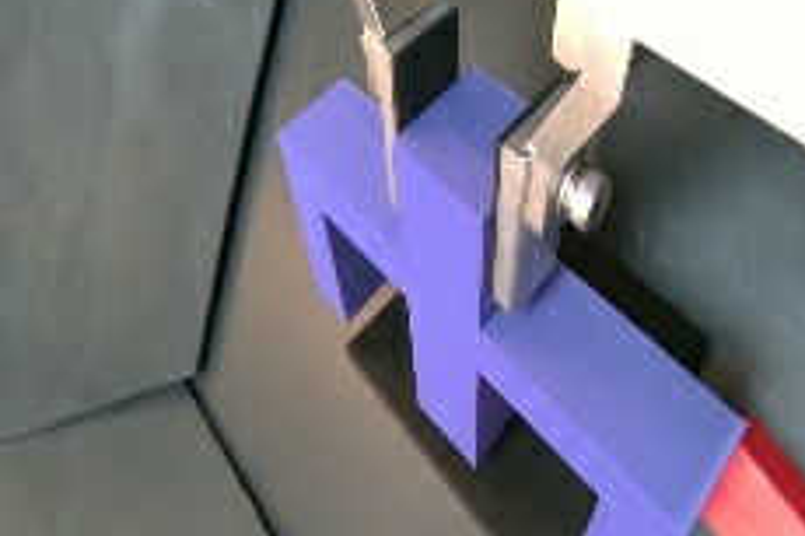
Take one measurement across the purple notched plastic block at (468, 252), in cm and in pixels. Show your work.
Actual span ≈ 15.5 cm
Endpoints: (327, 91), (696, 513)
Apparent span = √((696 − 327)² + (513 − 91)²) = 561 px
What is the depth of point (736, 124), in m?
0.18
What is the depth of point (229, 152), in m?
0.34
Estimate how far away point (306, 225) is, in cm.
21.3
